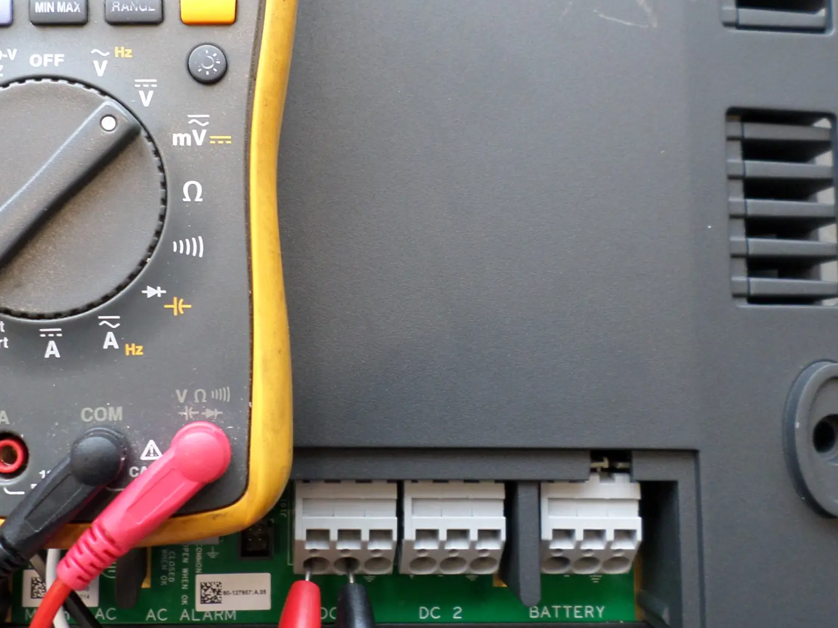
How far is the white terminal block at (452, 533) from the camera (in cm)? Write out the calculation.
Edges: (402, 529), (506, 529)
Real size ~ 2.6 cm
Size in the image = 506 - 402 = 104 px
Focal length ~ 1000 px
Distance from the camera = focal length * real size / size in the image = 1000 * 2.6 / 104 = 25.0 cm
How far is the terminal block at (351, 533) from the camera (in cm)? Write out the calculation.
Edges: (293, 527), (397, 527)
Real size ~ 2.6 cm
Size in the image = 397 - 293 = 104 px
Distance from the camera = focal length * real size / size in the image = 1000 * 2.6 / 104 = 25.0 cm
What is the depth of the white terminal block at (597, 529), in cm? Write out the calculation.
Edges: (540, 522), (642, 522)
Real size ~ 2.6 cm
Size in the image = 642 - 540 = 102 px
Distance from the camera = focal length * real size / size in the image = 1000 * 2.6 / 102 = 25.5 cm
